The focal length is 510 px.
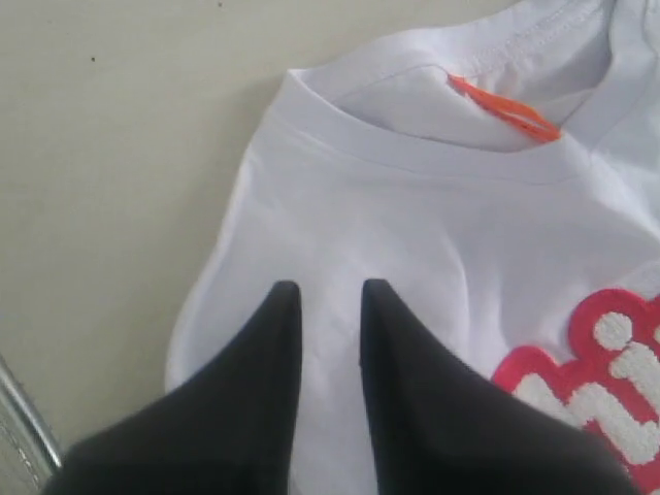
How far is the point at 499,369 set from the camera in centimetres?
23.0

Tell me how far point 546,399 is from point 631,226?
8.9 centimetres

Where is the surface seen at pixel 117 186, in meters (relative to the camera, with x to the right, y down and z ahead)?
(-0.095, -0.017, 0.231)

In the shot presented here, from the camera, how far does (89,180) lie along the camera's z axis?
23.1cm

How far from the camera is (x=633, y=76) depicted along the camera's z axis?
0.781 feet

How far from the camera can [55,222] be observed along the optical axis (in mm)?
229

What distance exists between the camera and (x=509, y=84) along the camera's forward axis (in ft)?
0.765

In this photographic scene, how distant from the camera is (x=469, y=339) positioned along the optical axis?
0.227 m

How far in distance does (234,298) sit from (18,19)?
16.3 cm

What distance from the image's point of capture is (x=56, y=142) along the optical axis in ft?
0.759

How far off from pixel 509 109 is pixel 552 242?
6.3cm

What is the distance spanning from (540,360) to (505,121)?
10.9 centimetres

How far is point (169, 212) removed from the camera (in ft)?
0.745

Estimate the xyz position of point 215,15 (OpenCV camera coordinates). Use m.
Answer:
(-0.053, -0.098, 0.239)

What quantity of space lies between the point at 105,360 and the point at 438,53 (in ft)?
0.657

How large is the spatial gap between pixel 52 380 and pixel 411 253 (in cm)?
16.5

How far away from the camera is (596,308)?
235 mm

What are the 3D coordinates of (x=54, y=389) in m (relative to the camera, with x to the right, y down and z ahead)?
(-0.117, 0.071, 0.220)
